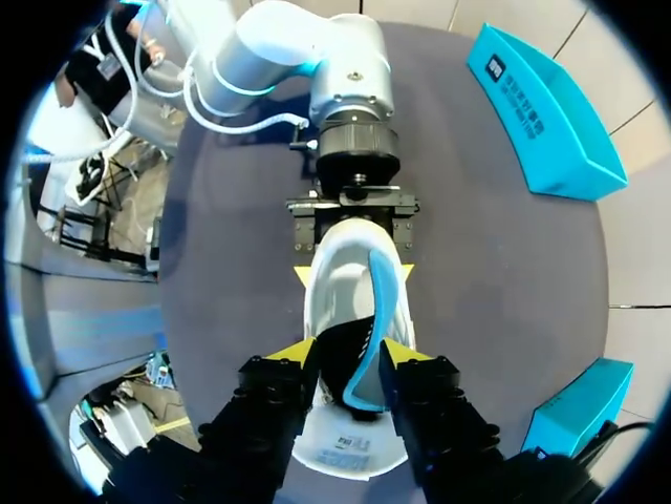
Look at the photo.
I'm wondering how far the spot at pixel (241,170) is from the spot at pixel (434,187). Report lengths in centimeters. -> Around 28.0 centimeters, point to point.
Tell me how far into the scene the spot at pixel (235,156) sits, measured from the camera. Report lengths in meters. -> Looks like 0.287 meters.
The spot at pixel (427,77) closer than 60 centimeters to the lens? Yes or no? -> yes
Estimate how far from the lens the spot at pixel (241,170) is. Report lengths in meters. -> About 0.284 meters.
